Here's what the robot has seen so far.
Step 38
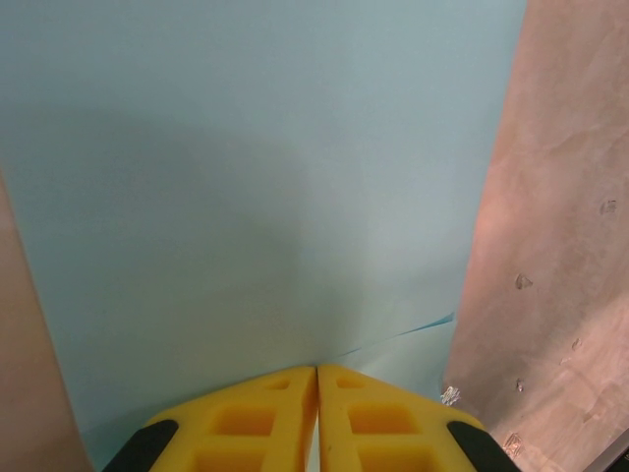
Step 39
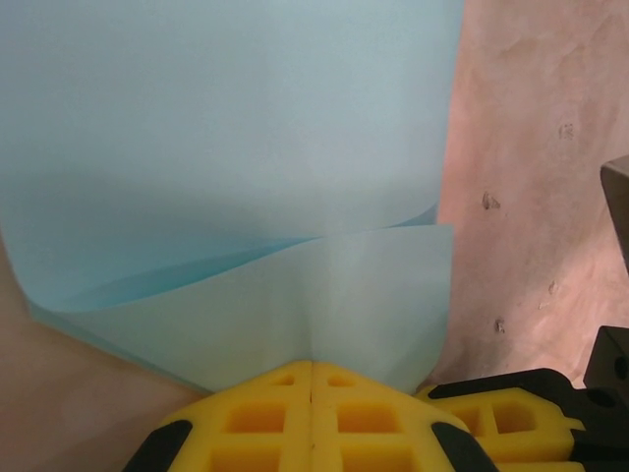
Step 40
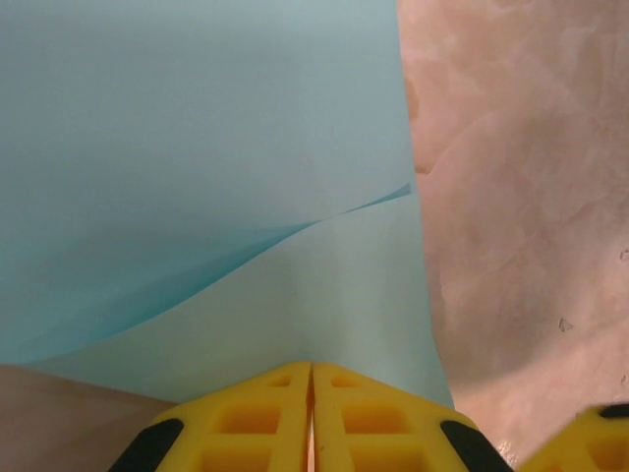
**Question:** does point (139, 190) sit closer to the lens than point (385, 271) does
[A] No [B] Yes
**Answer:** [B] Yes

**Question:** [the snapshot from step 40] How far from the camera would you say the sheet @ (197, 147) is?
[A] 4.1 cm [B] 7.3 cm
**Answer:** [B] 7.3 cm

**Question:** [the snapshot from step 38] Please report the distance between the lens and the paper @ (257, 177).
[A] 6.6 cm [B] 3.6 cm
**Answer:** [A] 6.6 cm

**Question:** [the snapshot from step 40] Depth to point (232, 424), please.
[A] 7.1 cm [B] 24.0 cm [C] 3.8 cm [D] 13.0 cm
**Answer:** [A] 7.1 cm

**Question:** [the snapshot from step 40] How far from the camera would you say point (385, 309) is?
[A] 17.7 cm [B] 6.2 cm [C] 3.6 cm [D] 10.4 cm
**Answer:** [D] 10.4 cm

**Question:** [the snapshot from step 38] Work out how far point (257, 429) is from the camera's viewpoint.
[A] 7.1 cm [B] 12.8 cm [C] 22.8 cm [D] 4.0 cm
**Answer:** [A] 7.1 cm

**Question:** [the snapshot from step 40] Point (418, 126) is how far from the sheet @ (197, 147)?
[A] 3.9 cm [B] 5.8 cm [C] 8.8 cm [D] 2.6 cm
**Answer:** [B] 5.8 cm

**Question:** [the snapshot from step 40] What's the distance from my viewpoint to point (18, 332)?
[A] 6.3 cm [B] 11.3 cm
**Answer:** [A] 6.3 cm

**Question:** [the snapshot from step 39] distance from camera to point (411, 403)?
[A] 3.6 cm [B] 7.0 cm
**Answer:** [B] 7.0 cm

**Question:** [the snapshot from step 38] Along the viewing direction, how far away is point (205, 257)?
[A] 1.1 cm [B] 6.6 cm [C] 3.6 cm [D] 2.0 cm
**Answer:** [B] 6.6 cm

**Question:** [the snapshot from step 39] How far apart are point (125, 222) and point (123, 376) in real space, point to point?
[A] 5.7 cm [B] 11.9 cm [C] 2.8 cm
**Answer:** [C] 2.8 cm

